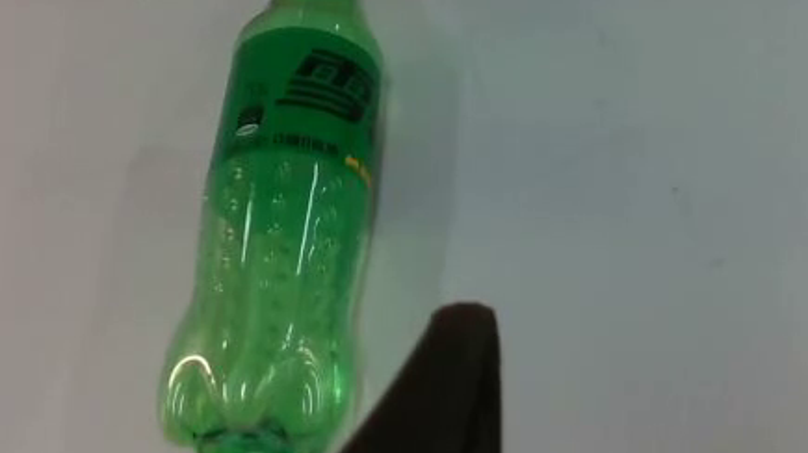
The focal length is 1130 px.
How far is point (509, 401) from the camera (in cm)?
41.3
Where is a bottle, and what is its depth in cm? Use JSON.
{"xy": [259, 377], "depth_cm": 37.7}
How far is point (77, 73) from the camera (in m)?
0.519
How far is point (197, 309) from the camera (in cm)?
39.3
